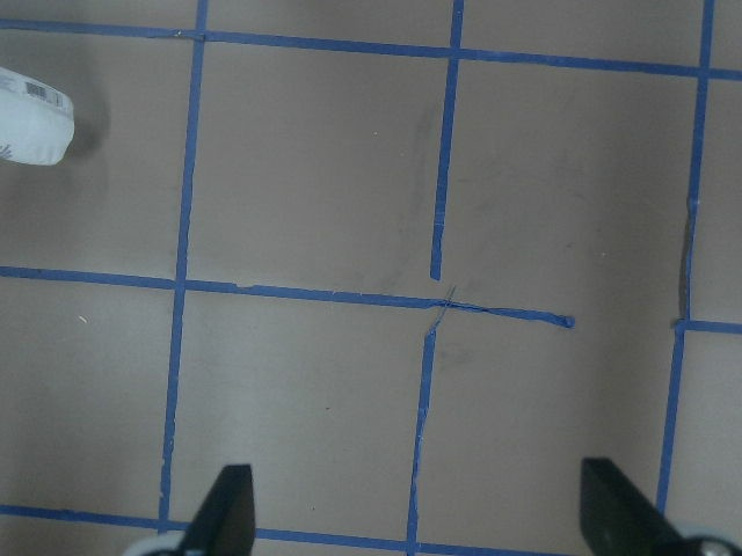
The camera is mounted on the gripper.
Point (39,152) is 52 mm above the table.
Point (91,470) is 0 mm above the table.
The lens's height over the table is 515 mm.
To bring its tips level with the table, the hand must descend 357 mm.
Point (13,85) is 86 mm above the table.
